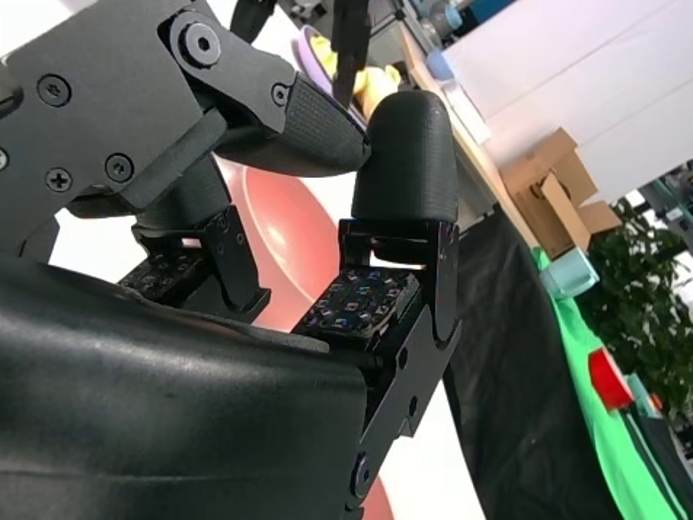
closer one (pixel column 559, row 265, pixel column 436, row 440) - pixel column 436, row 440
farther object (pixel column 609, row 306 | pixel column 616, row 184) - pixel column 609, row 306
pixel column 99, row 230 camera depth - 0.3 m
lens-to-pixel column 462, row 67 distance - 2.1 m
